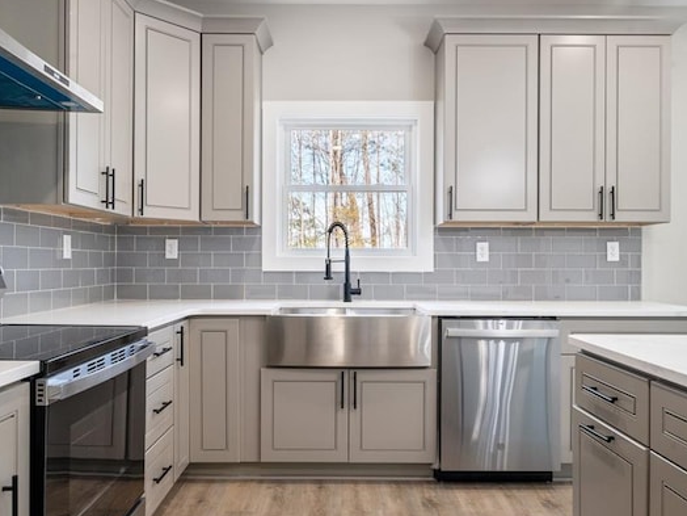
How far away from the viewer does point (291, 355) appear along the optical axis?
273 cm

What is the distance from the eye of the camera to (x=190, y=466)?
9.32 ft

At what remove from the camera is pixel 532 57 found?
304 cm

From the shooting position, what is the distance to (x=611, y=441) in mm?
1500

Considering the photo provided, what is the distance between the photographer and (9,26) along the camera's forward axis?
2.07 m

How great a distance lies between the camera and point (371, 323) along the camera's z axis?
272 cm

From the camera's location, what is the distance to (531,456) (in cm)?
275

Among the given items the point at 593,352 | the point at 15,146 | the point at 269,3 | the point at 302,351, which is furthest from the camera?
the point at 269,3

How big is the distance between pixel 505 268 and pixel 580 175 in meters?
0.72

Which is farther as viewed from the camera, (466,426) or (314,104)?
(314,104)

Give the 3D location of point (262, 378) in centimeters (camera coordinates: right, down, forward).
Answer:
(-43, 64, 276)

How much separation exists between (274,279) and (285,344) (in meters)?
0.72

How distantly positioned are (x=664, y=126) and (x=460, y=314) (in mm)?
1677

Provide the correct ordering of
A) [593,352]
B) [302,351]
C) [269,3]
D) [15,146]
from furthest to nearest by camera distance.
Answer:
[269,3], [302,351], [15,146], [593,352]

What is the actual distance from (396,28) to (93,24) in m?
1.85

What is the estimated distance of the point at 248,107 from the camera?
3.05m

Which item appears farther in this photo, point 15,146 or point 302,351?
point 302,351

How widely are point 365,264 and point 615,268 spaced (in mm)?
1619

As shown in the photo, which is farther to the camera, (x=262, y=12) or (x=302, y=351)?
(x=262, y=12)

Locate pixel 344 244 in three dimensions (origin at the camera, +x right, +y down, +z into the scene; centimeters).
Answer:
(0, -9, 344)

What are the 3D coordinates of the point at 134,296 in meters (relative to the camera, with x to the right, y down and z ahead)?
(-1.35, 0.25, 3.33)

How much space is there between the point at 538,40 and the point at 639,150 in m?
0.87

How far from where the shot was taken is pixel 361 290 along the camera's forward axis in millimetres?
3306
